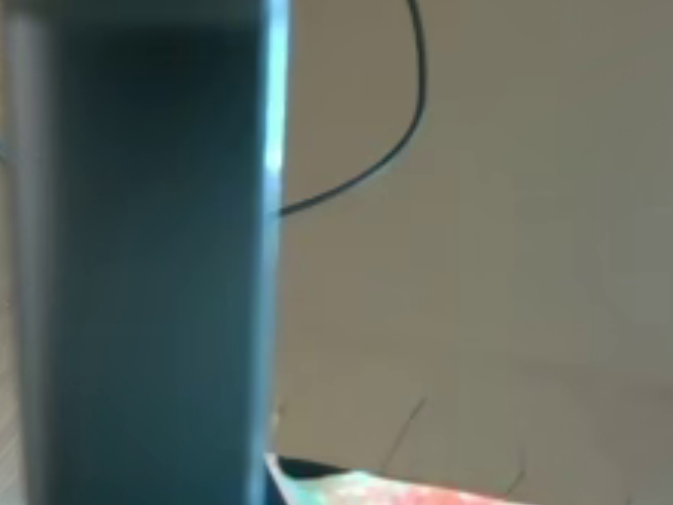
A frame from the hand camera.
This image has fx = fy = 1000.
What is the depth value of point column 576, row 313?
Roughly 895 mm from the viewpoint.
How far does the camera sit from the phone seen at column 154, row 200?
Roughly 51 mm.
How much is the distance from point column 426, row 133 to the phone seen at column 154, row 200?
Just about 814 mm.
Estimate how far from the lens point column 411, row 374 is.
It's about 917 mm away.
Estimate the distance between the camera and point column 518, row 426.
928 mm or so.
What depth would a depth sensor at the camera report for point column 631, row 10?
823 mm or so.
What is the depth value of point column 304, row 157?
Around 870 mm.
